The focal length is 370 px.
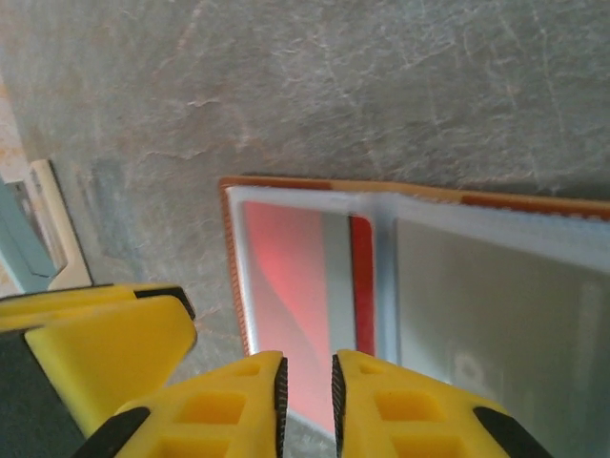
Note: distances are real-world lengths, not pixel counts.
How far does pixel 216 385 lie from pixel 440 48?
0.291 feet

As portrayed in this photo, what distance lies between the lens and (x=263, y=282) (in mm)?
139

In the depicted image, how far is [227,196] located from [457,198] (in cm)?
9.6

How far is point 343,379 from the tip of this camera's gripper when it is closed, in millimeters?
21

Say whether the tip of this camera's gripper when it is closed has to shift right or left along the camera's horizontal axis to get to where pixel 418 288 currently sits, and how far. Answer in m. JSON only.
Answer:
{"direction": "right", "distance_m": 0.027}

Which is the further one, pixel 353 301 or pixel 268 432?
pixel 353 301

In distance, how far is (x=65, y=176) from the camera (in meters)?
0.33

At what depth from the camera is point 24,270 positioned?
32.3 cm

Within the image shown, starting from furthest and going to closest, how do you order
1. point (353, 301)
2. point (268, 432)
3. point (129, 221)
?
point (129, 221) > point (353, 301) > point (268, 432)

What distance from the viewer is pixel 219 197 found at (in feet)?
0.55

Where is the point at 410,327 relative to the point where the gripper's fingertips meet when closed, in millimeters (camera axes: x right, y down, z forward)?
(27, -8, 5)

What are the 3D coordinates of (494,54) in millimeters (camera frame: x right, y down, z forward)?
(40, -37, 80)

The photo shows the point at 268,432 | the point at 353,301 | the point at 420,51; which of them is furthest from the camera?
the point at 353,301

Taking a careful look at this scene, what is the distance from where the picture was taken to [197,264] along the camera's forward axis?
0.20 meters

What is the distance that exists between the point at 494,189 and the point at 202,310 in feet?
0.56

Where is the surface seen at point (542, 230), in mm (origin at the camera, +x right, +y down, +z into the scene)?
(46, 1, 73)

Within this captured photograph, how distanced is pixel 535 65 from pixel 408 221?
4.2cm

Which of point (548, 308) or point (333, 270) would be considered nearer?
point (548, 308)

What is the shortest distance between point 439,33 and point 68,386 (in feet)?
0.38

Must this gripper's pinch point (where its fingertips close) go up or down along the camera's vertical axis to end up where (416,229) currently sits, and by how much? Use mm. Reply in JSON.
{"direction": "up", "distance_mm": 34}

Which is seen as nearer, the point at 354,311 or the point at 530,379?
the point at 530,379

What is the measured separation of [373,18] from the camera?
9.7 cm

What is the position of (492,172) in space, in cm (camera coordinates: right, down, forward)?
(4.3, -1.3, 8.7)

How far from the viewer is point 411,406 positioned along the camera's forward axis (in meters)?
0.07

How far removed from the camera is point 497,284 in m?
0.08

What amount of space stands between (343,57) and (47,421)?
11.6cm

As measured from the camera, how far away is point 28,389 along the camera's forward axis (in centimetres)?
8.0
